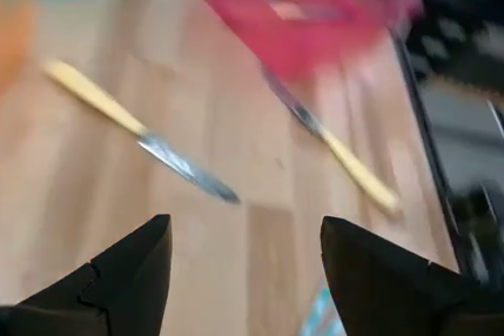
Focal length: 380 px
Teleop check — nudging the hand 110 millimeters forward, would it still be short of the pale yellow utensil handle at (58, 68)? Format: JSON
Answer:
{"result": true}
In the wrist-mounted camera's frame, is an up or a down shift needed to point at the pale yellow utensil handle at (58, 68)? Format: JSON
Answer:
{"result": "up"}
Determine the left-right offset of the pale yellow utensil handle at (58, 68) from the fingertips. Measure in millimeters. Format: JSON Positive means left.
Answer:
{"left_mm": 156}
